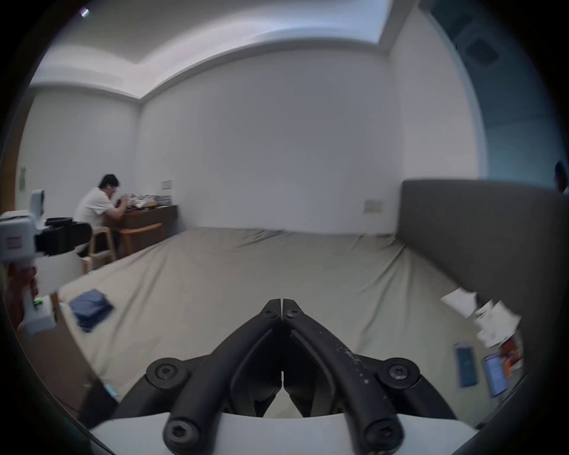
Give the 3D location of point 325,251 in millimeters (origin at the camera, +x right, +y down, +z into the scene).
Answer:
(263, 155, 1065)

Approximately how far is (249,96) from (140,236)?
65.20 inches

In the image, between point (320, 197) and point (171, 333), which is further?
point (320, 197)

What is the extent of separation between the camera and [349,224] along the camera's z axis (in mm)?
1386

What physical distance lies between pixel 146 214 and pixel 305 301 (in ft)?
5.240

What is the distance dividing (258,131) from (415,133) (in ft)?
4.388

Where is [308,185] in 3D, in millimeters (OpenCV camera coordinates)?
(196, -360, 1376)

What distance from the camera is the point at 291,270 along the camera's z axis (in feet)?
2.703

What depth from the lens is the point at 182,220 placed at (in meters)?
1.678

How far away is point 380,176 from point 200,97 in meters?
2.014

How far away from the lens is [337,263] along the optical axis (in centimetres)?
89.9

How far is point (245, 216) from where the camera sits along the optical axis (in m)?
1.532

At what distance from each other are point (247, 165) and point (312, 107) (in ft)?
2.568

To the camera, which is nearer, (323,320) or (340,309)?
(323,320)

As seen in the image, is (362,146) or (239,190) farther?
(239,190)

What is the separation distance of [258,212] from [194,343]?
1239 mm

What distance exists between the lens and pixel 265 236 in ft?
4.590

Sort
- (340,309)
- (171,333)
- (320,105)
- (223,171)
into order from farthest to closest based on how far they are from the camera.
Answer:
(223,171) → (320,105) → (340,309) → (171,333)

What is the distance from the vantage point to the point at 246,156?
55.49 inches

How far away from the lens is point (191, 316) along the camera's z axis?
0.455 m

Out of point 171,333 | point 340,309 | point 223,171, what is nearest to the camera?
point 171,333

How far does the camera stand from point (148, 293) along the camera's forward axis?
51.6 centimetres

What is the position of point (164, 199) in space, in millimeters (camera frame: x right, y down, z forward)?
(-1387, -334, 1612)
